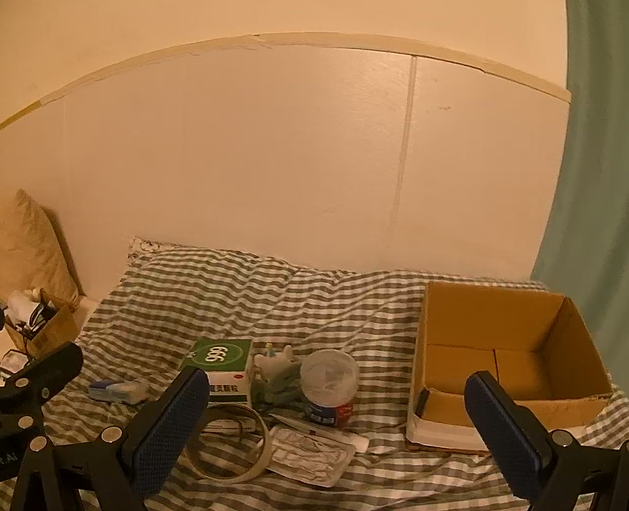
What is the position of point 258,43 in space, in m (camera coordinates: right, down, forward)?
(-0.102, -0.363, 0.429)

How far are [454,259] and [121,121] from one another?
2.395ft

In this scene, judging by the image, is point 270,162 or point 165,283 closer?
point 165,283

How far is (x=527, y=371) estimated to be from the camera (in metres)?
0.33

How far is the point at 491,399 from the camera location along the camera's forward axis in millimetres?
76

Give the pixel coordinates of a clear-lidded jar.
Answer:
(331, 388)

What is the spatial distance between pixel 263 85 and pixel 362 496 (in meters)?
0.57

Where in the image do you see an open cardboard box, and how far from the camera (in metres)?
[507, 365], 0.340 metres

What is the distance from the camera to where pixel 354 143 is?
1.592ft

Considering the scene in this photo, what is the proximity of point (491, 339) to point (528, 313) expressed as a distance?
2.55 inches

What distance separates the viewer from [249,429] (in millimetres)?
276

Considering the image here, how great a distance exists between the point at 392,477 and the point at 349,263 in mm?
399

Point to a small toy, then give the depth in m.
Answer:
(275, 363), 0.338 m

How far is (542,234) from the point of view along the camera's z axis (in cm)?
48.7

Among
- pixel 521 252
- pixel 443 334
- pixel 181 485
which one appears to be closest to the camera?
pixel 181 485

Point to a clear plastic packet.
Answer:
(314, 453)

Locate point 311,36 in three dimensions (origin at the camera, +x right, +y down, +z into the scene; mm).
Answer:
(-13, -365, 416)

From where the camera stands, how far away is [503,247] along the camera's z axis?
20.14 inches

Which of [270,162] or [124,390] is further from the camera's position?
[270,162]

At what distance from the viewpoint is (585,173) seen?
1.468 feet

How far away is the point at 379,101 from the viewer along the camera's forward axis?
450 mm
